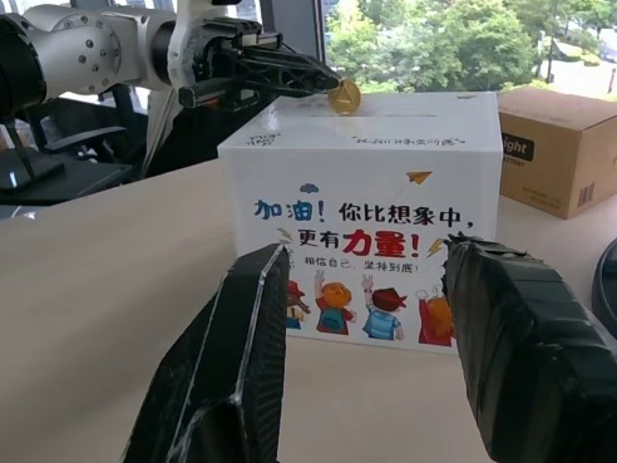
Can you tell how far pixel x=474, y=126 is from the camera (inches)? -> ~12.2 inches.
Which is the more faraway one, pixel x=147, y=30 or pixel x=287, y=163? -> Pixel x=147, y=30.
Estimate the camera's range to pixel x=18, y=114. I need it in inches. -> ~13.3 inches.
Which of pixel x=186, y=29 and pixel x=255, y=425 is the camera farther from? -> Pixel x=186, y=29.
